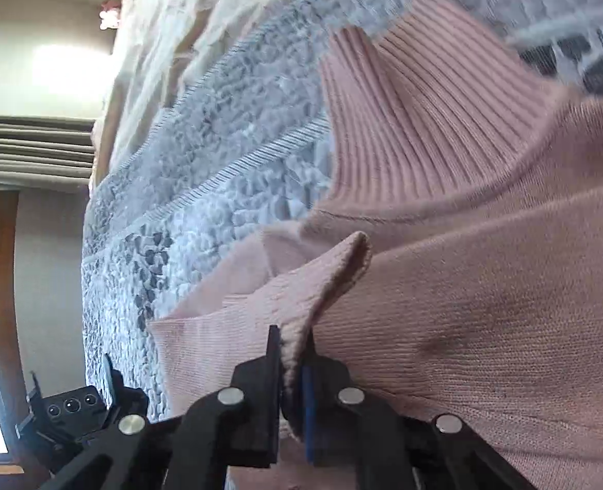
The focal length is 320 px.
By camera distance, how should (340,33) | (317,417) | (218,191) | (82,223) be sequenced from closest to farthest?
1. (317,417)
2. (340,33)
3. (218,191)
4. (82,223)

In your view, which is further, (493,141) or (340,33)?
(340,33)

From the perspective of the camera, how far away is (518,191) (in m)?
0.136

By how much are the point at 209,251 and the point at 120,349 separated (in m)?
0.371

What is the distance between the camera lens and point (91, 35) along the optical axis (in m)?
1.199

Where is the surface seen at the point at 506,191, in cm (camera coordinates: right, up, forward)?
(10.8, 2.9, 14.1)

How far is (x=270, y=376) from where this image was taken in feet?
0.299

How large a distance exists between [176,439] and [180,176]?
38.6cm

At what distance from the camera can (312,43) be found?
26.4 centimetres

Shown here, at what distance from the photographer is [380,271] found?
186 mm

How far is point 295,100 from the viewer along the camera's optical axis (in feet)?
0.910

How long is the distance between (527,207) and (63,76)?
1800 mm

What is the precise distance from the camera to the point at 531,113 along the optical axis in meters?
0.124

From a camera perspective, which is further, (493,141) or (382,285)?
(382,285)

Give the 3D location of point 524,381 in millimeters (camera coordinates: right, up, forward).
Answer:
(114, -67, 120)

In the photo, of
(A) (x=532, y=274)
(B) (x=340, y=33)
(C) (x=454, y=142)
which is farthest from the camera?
(B) (x=340, y=33)

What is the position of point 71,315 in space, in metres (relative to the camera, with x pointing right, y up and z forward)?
(-0.997, -0.297, 1.093)

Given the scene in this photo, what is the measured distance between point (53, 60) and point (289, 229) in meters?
1.748

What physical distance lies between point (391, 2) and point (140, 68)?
1.897 ft

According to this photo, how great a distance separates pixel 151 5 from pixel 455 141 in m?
0.856

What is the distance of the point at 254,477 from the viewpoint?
240 millimetres

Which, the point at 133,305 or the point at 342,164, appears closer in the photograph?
the point at 342,164

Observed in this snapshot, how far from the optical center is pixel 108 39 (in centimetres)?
127.3
